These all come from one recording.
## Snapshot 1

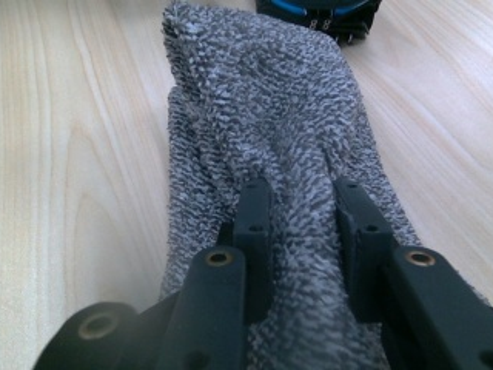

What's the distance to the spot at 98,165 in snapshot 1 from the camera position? 0.154 m
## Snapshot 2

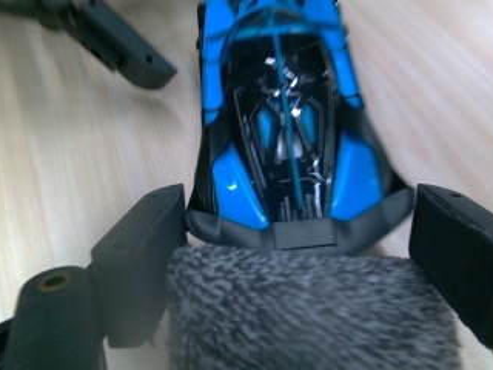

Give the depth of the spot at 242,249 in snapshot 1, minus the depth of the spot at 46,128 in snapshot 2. -0.091 m
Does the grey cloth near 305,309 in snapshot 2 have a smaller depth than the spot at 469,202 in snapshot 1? yes
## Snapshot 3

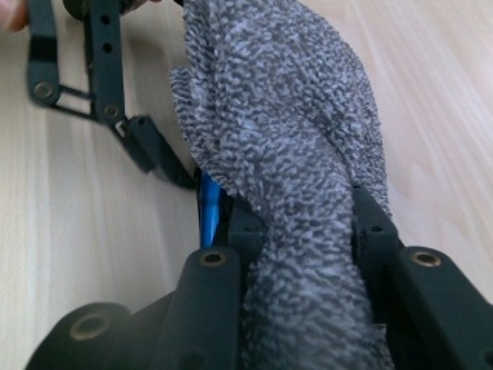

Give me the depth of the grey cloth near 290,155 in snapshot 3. 0.088 m
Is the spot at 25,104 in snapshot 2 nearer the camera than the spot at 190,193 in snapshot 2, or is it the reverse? the spot at 190,193 in snapshot 2
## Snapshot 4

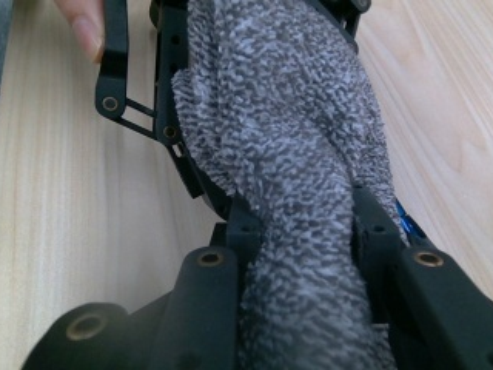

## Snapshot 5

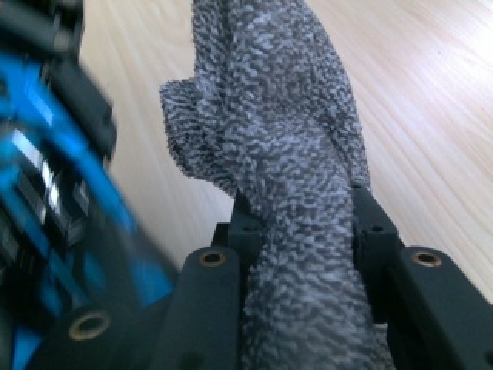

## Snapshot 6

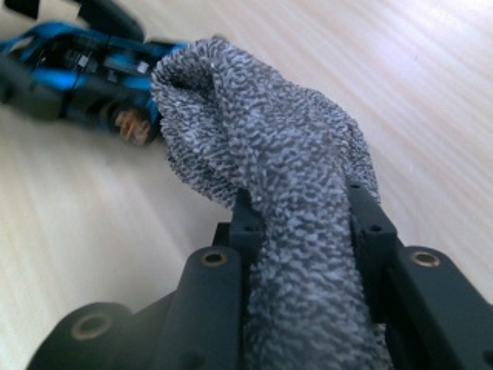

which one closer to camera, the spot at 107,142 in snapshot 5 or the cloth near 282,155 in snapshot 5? the cloth near 282,155 in snapshot 5
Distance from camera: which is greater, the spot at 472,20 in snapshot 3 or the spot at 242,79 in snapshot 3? the spot at 472,20 in snapshot 3
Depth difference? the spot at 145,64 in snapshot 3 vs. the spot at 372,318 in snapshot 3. 0.134 m
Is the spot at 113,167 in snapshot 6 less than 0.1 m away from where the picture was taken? no
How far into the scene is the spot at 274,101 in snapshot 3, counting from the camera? 0.095 m
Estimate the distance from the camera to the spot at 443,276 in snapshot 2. 0.076 m
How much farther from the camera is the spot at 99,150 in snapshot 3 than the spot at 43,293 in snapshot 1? 0.056 m
